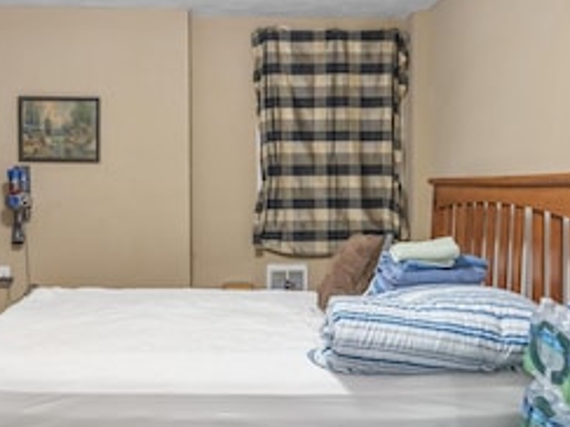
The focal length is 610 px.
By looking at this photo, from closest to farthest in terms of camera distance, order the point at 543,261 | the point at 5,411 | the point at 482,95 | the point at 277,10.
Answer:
the point at 5,411, the point at 543,261, the point at 482,95, the point at 277,10

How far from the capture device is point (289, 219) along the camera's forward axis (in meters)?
4.21

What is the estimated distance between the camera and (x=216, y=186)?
14.1ft

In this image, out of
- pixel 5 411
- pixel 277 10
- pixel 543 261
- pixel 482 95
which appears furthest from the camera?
pixel 277 10

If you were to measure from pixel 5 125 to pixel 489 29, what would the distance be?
9.73 feet

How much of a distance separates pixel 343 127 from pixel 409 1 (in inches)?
35.3

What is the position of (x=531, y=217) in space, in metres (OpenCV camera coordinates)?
(0.90, 0.01, 2.43)

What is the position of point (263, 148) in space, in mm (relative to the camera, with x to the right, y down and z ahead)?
(-176, -447, 4199)

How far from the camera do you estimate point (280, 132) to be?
4.19 metres

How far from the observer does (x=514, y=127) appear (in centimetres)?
307

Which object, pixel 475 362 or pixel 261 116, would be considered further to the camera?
pixel 261 116

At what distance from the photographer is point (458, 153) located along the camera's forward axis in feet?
12.3

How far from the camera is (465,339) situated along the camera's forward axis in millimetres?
1839

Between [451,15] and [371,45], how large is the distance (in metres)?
0.62

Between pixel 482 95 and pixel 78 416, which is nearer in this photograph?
pixel 78 416

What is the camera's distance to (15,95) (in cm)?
381

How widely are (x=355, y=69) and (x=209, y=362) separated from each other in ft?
9.45

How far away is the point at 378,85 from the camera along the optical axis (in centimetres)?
428

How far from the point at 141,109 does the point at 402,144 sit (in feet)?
5.99

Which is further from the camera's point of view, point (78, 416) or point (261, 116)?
point (261, 116)

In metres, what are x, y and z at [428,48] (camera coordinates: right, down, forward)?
(0.91, -1.10, 4.18)

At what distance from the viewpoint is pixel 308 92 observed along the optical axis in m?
4.22

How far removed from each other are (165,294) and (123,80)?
1.59 m
